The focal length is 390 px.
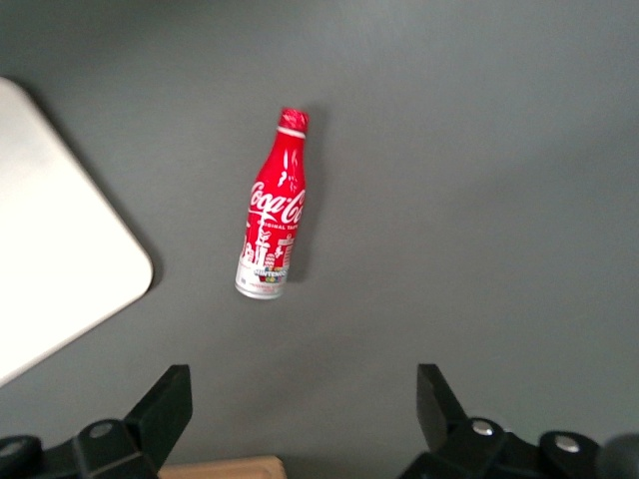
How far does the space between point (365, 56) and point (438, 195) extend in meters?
0.157

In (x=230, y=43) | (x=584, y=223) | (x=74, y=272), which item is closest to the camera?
(x=230, y=43)

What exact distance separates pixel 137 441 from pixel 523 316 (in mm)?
435

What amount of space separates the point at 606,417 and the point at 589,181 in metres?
0.297

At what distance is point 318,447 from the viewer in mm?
490

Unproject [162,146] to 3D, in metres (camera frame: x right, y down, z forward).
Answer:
(-0.169, -0.098, 0.400)

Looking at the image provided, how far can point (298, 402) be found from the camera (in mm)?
474

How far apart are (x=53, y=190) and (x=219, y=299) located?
0.214 metres

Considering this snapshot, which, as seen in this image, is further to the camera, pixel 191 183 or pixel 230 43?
pixel 191 183

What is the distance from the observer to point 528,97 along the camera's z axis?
1.239ft

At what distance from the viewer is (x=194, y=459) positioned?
50.1 centimetres

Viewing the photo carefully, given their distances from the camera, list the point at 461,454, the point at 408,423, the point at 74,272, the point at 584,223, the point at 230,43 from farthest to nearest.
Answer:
the point at 408,423
the point at 74,272
the point at 584,223
the point at 230,43
the point at 461,454

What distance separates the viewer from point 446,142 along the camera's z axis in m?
0.391

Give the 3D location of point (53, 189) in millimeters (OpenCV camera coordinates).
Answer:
(-293, -55, 412)

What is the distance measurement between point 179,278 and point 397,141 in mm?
284

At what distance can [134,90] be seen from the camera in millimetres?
386

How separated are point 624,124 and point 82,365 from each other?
0.663m

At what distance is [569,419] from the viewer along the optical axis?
470 mm

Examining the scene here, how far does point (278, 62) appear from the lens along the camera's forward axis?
0.376 meters

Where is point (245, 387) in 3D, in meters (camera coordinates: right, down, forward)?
(-0.097, 0.182, 0.470)

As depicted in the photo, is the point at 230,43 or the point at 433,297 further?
the point at 433,297

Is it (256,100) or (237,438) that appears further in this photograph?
(237,438)

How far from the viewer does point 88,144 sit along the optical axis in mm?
401
